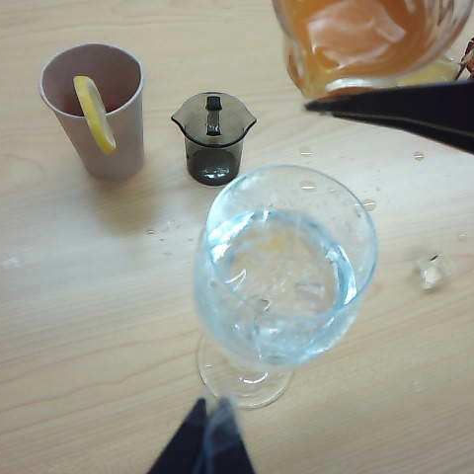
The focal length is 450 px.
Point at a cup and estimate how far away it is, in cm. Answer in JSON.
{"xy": [111, 66], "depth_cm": 36.1}
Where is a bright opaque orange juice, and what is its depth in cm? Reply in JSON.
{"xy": [346, 39], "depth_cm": 15.1}
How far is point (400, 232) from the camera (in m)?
0.41
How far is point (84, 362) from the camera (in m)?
0.33
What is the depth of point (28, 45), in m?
0.47
